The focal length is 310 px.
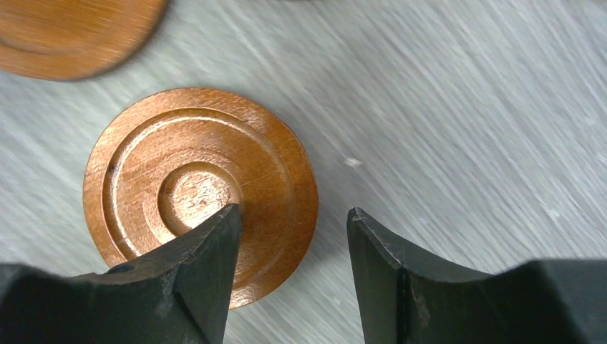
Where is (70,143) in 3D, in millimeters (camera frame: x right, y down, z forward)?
(-110, -15, 147)

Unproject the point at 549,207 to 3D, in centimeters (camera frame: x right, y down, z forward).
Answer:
(13.1, 1.7, 16.1)

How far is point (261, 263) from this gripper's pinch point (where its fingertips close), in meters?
0.030

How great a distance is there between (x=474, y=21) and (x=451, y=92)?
3.3 centimetres

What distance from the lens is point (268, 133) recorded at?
0.143 meters

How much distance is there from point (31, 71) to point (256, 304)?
15.0cm

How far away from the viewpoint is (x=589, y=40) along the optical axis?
14.6 centimetres

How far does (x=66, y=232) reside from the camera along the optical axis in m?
0.155

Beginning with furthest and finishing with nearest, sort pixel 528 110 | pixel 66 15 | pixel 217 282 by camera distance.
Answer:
pixel 528 110
pixel 66 15
pixel 217 282

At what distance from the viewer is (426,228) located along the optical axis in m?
0.161

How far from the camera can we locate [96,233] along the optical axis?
144 mm

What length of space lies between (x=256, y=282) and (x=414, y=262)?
0.095 metres

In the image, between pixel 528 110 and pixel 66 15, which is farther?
pixel 528 110

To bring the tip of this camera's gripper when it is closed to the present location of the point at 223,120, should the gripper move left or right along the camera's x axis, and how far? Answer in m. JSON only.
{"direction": "left", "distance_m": 0.032}

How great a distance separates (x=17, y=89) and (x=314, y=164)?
0.142 meters

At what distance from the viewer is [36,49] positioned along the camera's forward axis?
130mm

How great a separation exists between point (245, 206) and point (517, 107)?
0.141 meters

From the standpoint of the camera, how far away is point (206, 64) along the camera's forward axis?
0.467 ft

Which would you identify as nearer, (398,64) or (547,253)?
(398,64)

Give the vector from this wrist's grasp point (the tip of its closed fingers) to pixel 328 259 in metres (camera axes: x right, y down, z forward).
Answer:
(0.018, 0.026, 0.013)

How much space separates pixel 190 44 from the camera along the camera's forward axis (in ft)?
0.461

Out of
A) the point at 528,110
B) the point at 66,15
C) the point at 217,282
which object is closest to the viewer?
the point at 217,282

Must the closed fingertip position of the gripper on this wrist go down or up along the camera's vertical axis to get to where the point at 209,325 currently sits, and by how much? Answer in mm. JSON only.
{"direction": "down", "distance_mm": 29}

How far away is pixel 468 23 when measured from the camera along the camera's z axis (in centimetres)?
14.2

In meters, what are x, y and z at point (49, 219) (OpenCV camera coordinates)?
(-0.126, 0.022, 0.154)

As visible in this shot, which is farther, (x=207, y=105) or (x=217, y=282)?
(x=207, y=105)

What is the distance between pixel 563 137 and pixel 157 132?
0.198 m
